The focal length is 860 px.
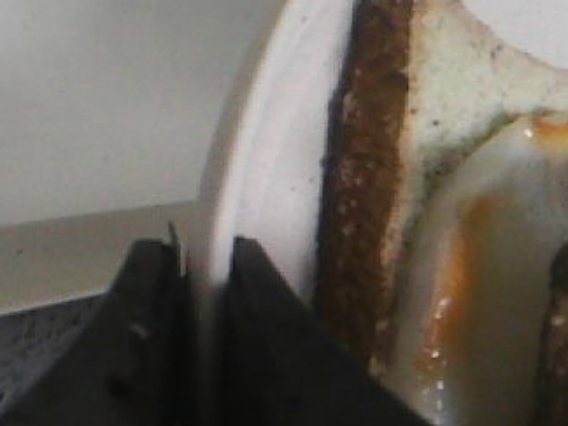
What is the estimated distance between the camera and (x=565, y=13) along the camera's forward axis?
8.20 inches

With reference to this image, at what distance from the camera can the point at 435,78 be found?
6.19 inches

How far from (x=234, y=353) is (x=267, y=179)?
54mm

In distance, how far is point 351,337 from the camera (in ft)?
0.51

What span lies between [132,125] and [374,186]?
0.12 meters

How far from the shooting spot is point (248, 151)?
0.11 m

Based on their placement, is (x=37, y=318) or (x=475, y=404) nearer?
(x=475, y=404)

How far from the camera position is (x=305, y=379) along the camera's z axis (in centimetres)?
8.5

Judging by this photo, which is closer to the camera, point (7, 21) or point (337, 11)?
point (337, 11)

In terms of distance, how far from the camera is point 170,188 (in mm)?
265

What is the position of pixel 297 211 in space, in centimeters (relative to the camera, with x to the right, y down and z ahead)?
(0.2, 0.0, 15.9)

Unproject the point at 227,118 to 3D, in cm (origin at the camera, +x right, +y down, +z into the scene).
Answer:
(-0.7, -1.2, 11.0)

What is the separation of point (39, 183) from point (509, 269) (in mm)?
128

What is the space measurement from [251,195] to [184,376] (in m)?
0.04

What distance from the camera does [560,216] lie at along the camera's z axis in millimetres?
169

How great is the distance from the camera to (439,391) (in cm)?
15.3

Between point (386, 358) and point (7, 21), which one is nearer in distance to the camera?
point (386, 358)

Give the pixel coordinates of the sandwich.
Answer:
(505, 244)
